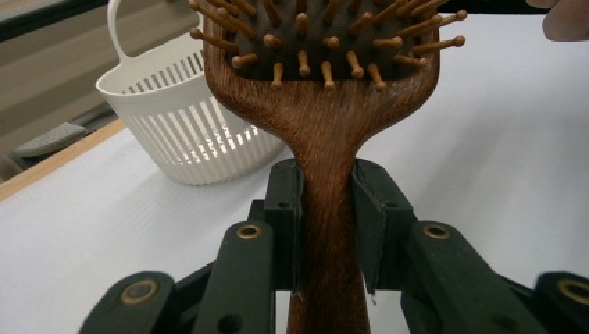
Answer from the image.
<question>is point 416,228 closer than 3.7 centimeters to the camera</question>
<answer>no</answer>
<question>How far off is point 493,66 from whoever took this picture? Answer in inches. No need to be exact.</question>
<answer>Somewhere near 13 inches.</answer>
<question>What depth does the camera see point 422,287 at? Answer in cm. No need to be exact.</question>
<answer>That's 6 centimeters.</answer>
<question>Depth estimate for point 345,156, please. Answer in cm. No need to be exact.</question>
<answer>Maybe 9 centimeters.</answer>
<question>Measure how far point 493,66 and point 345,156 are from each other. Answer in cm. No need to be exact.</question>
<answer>33 centimeters</answer>
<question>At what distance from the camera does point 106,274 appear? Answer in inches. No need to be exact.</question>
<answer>About 9 inches from the camera.</answer>
